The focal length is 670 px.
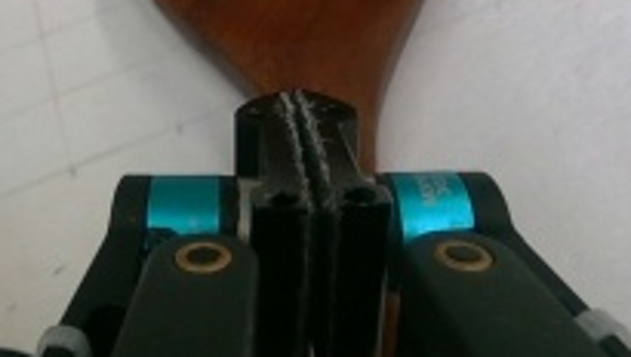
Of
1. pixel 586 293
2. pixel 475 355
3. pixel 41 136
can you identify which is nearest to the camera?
pixel 475 355

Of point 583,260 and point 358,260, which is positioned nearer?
point 358,260

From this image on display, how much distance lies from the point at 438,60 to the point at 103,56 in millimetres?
73

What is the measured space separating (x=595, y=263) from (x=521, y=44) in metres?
0.046

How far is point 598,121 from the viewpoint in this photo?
0.130 metres

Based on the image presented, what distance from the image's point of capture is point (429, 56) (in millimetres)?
138

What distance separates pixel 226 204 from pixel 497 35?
8.4cm

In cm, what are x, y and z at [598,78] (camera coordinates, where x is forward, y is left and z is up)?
(13.4, -5.3, 1.9)

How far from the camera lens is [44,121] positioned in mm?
140

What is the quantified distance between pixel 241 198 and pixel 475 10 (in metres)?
0.085

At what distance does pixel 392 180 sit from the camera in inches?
3.16

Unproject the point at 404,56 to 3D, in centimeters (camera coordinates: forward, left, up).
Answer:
(13.6, -1.7, 2.4)

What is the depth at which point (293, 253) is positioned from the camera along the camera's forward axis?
0.240 feet

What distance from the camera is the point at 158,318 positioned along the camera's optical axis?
0.189 feet

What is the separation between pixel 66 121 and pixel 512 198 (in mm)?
91

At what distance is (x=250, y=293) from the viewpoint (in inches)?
2.42

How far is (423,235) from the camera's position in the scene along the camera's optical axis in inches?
2.84

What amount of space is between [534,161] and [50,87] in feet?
0.332

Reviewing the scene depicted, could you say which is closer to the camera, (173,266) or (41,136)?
(173,266)

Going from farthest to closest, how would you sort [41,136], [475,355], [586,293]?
1. [41,136]
2. [586,293]
3. [475,355]

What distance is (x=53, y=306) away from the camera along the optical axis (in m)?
0.121

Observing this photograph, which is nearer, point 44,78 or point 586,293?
point 586,293

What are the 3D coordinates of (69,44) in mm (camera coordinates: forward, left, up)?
(149, 58, 31)
